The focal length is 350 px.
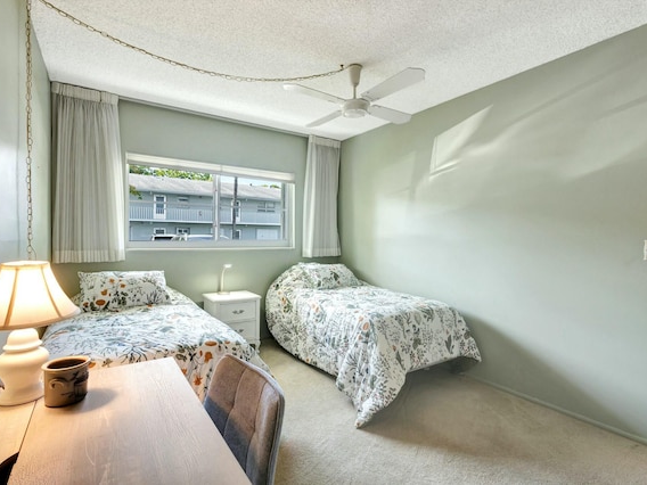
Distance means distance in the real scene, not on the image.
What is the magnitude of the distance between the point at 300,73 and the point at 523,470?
2909mm

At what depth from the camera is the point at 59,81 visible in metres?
2.80

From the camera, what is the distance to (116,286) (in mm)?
2749

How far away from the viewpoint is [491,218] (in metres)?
2.93

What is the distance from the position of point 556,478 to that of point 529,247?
1.50 m

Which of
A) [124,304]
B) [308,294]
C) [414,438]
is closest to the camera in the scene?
[414,438]

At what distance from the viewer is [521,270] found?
274cm

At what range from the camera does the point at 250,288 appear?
389 cm

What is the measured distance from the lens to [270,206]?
4.17m

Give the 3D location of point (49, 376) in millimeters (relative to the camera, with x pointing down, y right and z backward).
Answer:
(406, -833, -1030)

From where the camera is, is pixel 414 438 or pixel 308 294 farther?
pixel 308 294

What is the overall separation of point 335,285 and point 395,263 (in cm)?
69

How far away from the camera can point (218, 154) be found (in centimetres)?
365

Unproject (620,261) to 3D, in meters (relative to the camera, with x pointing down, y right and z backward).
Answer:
(0.12, 1.86, -2.26)

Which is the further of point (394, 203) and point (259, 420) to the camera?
point (394, 203)

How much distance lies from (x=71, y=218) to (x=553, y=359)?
3922 mm

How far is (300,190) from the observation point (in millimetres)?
4258

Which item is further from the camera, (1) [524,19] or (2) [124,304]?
(2) [124,304]

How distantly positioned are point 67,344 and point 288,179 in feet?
9.27

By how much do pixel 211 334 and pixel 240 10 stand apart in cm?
188

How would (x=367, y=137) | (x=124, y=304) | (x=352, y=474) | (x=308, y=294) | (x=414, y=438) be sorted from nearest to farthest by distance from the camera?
1. (x=352, y=474)
2. (x=414, y=438)
3. (x=124, y=304)
4. (x=308, y=294)
5. (x=367, y=137)

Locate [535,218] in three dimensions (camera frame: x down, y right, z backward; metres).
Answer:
(-0.18, 1.58, -2.66)

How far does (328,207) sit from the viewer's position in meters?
4.34
